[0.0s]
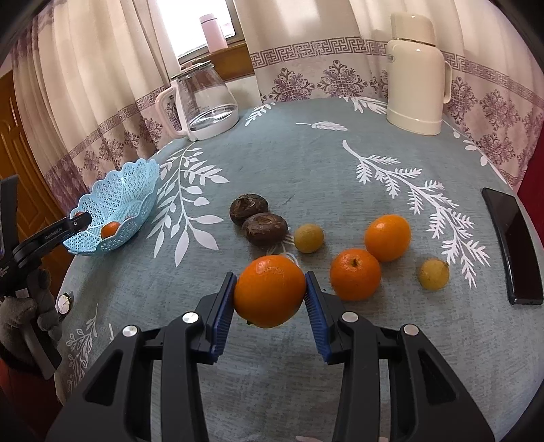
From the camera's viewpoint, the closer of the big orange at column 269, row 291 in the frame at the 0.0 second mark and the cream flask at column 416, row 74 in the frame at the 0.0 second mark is the big orange.
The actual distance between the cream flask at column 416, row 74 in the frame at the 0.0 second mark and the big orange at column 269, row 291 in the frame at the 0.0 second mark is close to 406 millimetres.
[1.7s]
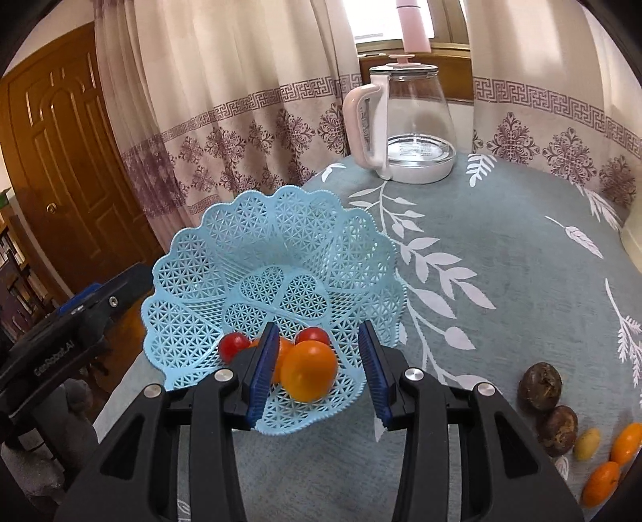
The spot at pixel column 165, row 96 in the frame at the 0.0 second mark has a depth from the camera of 371 millimetres.
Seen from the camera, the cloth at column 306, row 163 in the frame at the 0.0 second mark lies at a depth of 286 millimetres.
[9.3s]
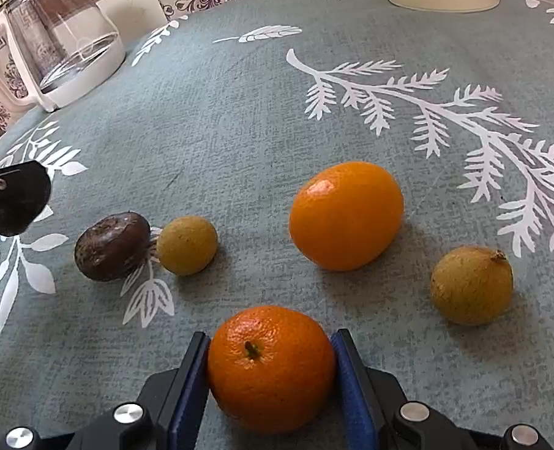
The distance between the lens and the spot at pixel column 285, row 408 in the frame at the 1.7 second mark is 136 millimetres.
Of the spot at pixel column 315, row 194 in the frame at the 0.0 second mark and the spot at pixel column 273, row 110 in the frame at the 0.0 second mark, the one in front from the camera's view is the spot at pixel column 315, row 194 in the frame at the 0.0 second mark.
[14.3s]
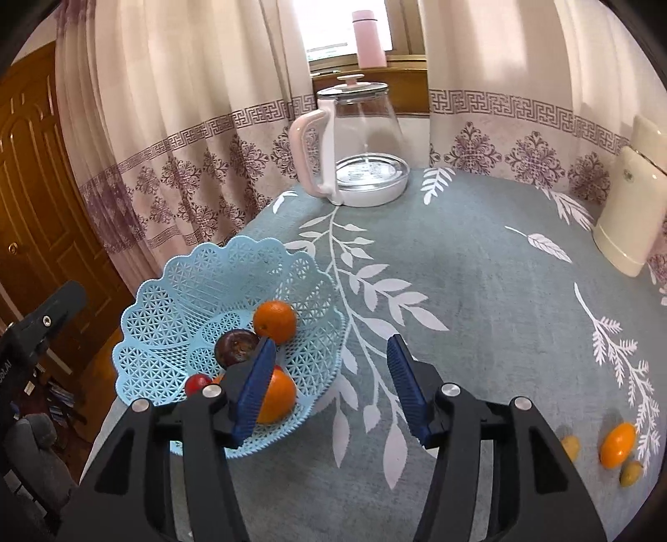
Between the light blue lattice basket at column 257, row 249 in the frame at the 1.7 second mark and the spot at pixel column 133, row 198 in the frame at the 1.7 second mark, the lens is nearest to the light blue lattice basket at column 257, row 249 in the frame at the 1.7 second mark.
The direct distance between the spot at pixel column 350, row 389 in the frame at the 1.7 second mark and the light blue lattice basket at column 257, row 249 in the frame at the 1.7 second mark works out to 182 millimetres.
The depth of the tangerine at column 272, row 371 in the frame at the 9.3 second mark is 94 millimetres.
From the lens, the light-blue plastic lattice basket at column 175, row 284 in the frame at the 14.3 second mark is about 245 millimetres away.
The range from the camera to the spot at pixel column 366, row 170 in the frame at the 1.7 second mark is 415 millimetres.
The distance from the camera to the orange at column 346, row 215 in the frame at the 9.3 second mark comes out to 127 millimetres.
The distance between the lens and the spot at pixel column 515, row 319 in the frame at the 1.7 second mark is 166 millimetres.
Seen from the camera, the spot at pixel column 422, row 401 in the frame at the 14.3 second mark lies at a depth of 72 millimetres.
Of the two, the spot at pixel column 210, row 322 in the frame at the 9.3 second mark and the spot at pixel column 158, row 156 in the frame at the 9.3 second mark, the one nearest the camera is the spot at pixel column 210, row 322 in the frame at the 9.3 second mark.
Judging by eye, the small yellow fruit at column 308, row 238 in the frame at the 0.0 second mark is 177 millimetres from the camera.
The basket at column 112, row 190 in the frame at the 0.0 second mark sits 330 millimetres from the camera.
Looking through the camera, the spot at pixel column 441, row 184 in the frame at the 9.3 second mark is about 157 millimetres away.
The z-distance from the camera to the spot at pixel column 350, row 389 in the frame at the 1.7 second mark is 131 millimetres.
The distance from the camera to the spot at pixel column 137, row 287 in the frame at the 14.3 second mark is 1242 millimetres.
